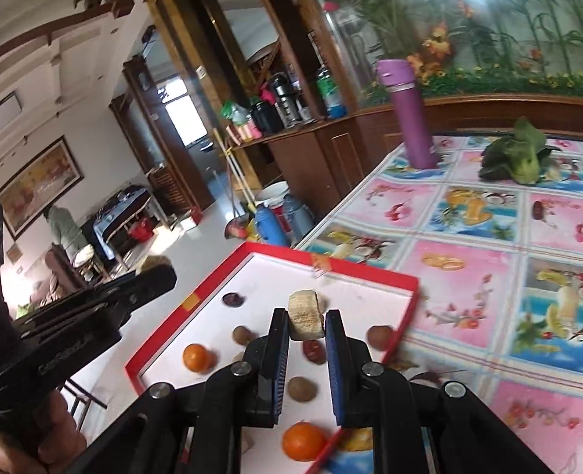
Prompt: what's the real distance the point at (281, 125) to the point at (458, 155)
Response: The distance is about 1.420 metres.

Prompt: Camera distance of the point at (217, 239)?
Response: About 2.586 metres from the camera.

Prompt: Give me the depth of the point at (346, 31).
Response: 1.109 metres.

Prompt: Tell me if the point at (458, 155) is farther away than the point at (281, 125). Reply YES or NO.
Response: NO.

